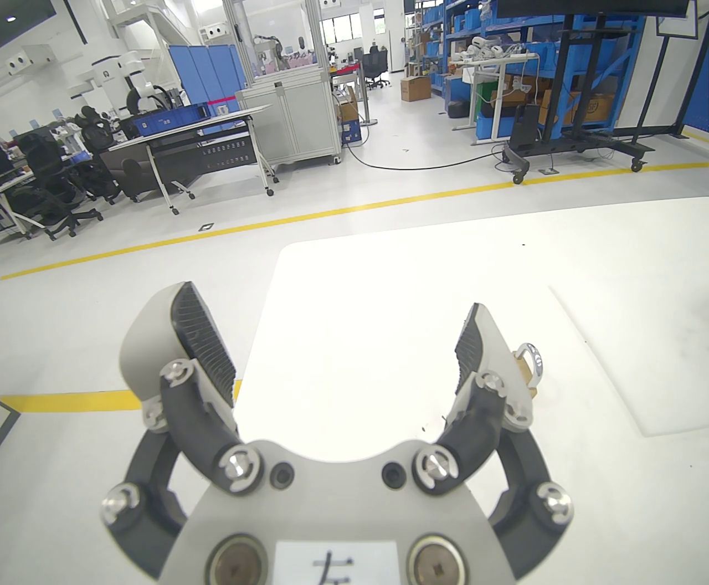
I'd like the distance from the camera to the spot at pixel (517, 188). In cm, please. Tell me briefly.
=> Somewhere near 203 cm.
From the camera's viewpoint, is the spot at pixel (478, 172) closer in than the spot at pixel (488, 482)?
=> No.
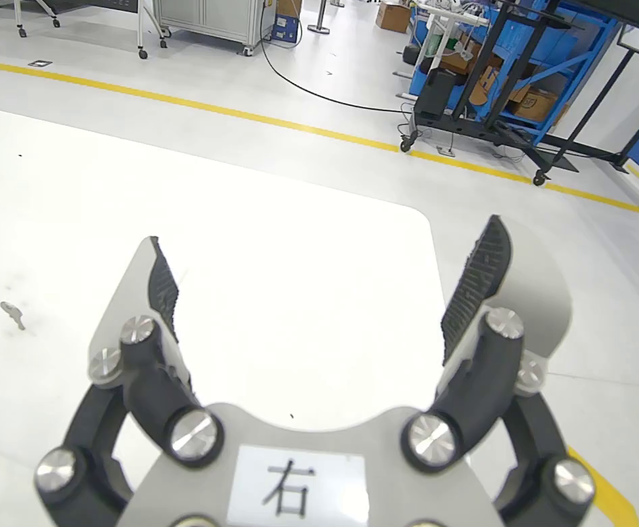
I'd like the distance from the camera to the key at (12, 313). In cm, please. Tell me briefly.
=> Somewhere near 27 cm.
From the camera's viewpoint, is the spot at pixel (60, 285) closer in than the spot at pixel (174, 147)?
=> Yes.
